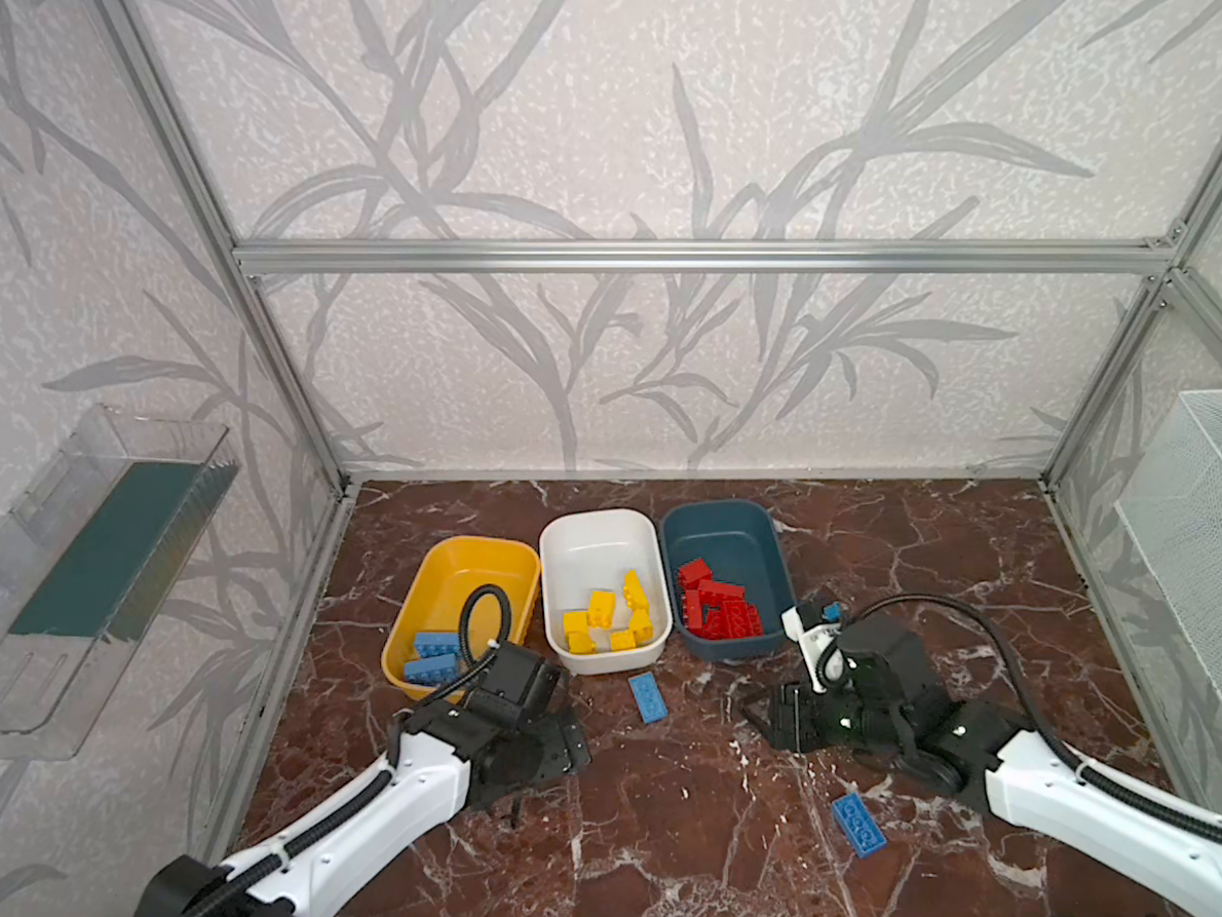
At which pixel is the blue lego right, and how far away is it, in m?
(850, 810), 0.867 m
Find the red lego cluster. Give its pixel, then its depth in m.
(714, 610), 1.038 m
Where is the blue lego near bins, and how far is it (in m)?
(650, 703), 0.970 m
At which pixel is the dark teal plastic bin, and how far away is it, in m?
(743, 541), 1.136 m
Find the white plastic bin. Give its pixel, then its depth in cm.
(583, 552), 111.5 cm
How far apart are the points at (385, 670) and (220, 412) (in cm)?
40.2
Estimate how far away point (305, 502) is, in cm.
119.8
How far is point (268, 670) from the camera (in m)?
1.06
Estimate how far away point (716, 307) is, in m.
1.04
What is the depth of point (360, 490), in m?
1.22
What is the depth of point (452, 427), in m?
1.20
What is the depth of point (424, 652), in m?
1.00
